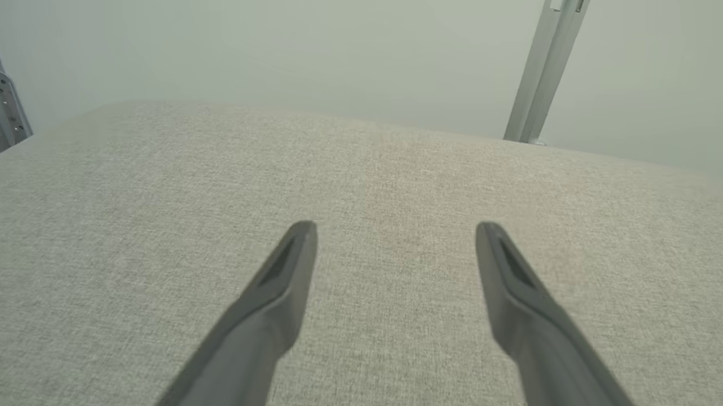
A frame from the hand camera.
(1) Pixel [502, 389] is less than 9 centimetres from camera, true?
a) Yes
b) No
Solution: b
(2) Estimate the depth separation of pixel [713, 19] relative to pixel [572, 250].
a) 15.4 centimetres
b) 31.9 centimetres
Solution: b
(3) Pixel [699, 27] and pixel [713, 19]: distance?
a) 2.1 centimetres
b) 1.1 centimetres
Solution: a
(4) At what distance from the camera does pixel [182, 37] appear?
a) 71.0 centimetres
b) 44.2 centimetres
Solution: a
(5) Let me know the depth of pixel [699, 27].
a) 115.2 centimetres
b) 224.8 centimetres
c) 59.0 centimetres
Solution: c
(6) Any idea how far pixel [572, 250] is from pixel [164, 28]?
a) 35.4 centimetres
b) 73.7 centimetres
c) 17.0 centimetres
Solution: b
